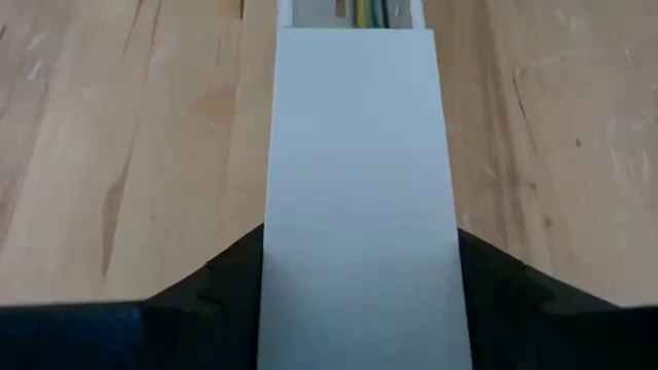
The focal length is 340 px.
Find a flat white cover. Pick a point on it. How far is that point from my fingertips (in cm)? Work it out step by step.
Where the fingertips would meet: at (359, 242), depth ≈ 10.9 cm
Flat white cover: at (360, 185), depth ≈ 8.4 cm
Ahead = object depth − fingertip depth = 8.4 − 10.9 = -2.5 cm
Right of the fingertips ≈ -0.2 cm
Down from the fingertips ≈ -1.8 cm
Total distance = √(ahead² + right² + down²) = √((-2.5)² + (-0.2)² + (-1.8)²) = 3.1 cm
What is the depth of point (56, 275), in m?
0.12
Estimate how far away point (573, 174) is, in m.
0.14
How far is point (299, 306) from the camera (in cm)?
7.5
